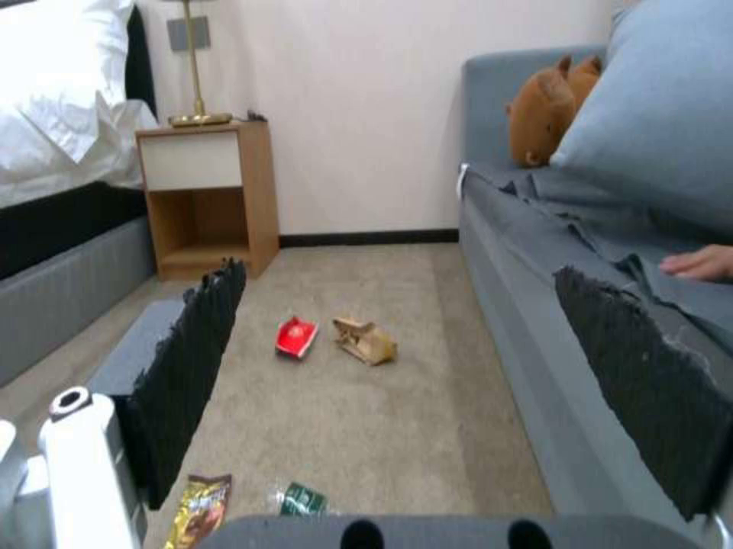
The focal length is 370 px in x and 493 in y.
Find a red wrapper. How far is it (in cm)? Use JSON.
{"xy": [295, 337], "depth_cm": 98.8}
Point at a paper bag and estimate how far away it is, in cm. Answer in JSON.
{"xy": [364, 341], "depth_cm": 94.1}
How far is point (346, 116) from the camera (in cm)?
158.5
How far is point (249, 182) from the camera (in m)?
1.40
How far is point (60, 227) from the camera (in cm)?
111.5
